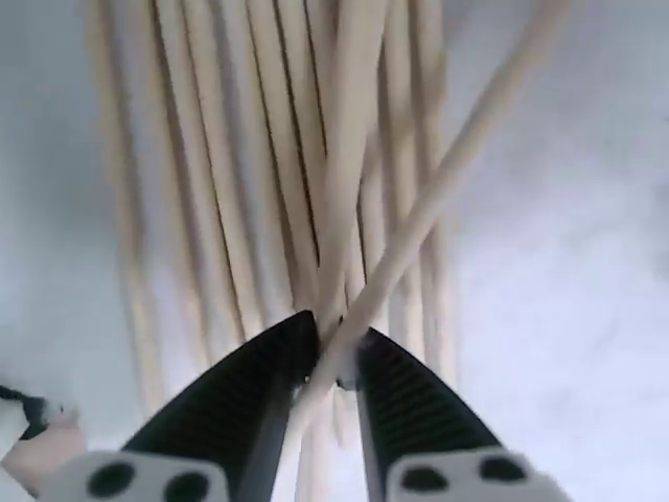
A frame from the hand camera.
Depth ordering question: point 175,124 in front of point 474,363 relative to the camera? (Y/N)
Y
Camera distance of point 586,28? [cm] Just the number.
14.0
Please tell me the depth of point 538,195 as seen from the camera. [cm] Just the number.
15.8
